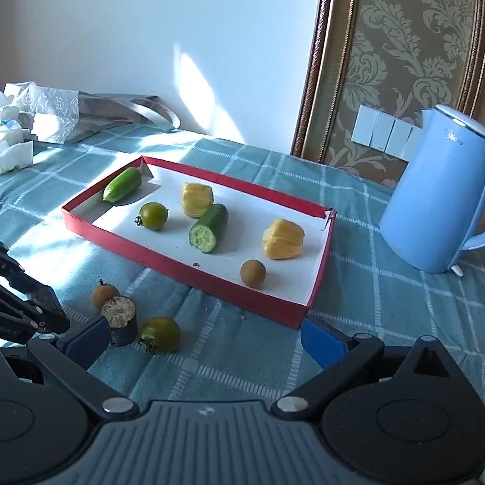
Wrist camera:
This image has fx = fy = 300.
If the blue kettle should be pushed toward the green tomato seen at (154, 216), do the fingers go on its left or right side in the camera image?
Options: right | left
right
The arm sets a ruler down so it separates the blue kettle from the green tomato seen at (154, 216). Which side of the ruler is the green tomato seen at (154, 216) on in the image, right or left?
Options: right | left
left
